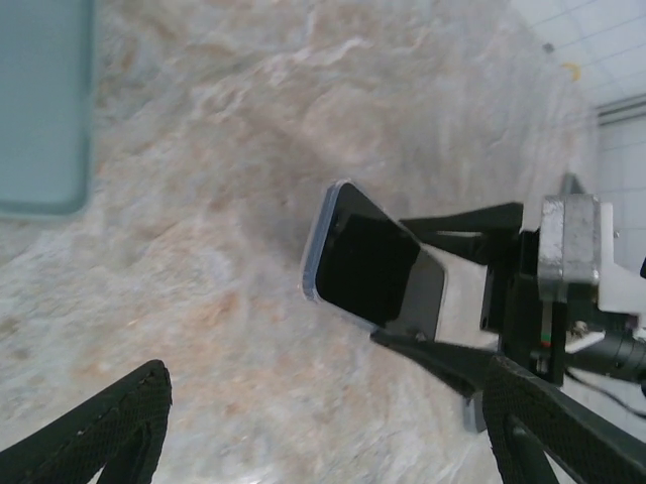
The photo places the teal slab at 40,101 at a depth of 18.1 cm.
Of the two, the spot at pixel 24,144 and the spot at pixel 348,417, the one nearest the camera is the spot at pixel 24,144.
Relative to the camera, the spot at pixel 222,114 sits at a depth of 24.0 cm.
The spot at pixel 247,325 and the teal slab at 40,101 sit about 15.6 cm from each other.
